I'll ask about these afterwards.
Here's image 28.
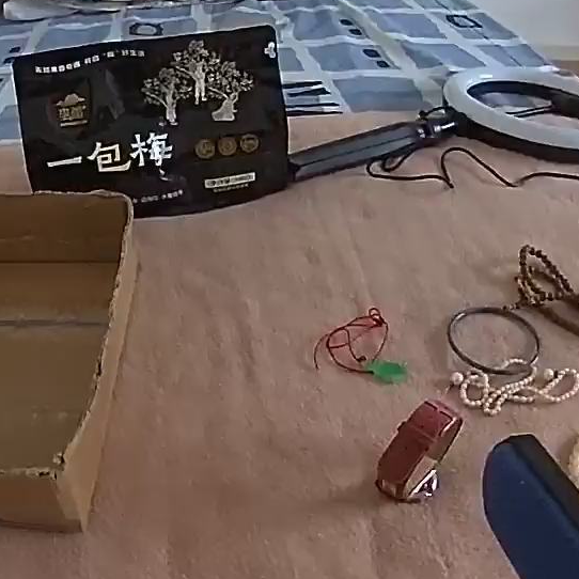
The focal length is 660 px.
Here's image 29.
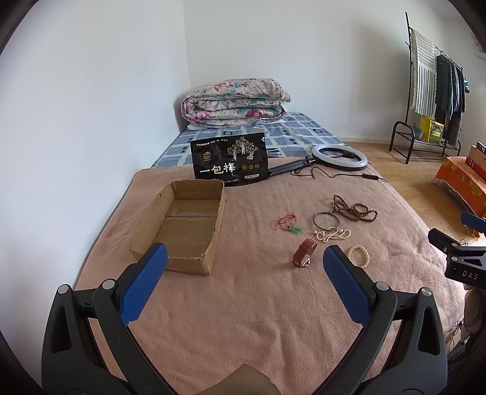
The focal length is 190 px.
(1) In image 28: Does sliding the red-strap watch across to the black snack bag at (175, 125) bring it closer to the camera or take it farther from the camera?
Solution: farther
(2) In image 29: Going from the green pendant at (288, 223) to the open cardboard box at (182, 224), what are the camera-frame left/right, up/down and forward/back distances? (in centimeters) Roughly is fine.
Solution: 26cm left, 1cm down, 1cm forward
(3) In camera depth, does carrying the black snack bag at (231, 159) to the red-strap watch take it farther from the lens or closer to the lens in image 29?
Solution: closer
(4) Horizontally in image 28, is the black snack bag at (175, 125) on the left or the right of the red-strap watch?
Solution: left
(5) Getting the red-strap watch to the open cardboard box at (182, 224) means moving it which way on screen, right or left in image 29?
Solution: left
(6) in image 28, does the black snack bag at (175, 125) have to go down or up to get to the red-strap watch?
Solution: down
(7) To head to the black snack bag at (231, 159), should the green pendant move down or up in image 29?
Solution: up
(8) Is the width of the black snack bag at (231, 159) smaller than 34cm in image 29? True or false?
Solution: true
